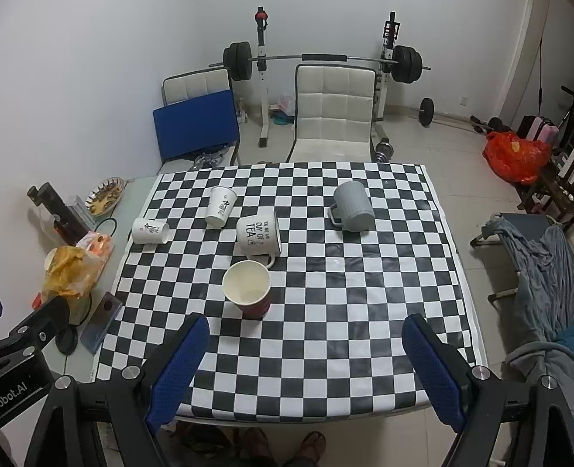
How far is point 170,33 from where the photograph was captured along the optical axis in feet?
3.951

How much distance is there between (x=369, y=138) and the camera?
1360 mm

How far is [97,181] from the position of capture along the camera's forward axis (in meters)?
0.854

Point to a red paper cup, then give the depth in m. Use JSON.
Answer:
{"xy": [248, 288], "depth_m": 0.478}

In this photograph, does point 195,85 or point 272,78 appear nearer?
point 195,85

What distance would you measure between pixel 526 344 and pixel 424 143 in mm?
1876

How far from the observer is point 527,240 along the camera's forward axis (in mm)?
1114

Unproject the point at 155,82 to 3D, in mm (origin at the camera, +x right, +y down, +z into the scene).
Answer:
(-733, -824, 1188)

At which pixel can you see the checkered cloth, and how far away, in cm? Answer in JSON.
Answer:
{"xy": [351, 287], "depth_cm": 57.3}

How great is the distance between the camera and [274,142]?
7.039ft

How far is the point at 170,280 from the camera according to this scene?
609 mm

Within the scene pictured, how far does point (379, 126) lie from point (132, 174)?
6.521 ft

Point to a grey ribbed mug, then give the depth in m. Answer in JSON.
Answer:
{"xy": [353, 207], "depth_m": 0.614}

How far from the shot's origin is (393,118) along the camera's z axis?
2.374m

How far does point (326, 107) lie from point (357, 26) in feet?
4.079

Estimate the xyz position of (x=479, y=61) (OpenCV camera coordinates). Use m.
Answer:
(1.855, -1.747, 1.759)

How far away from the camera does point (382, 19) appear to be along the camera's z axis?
1645 mm

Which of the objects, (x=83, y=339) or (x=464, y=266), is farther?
(x=464, y=266)

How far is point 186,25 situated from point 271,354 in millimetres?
2036
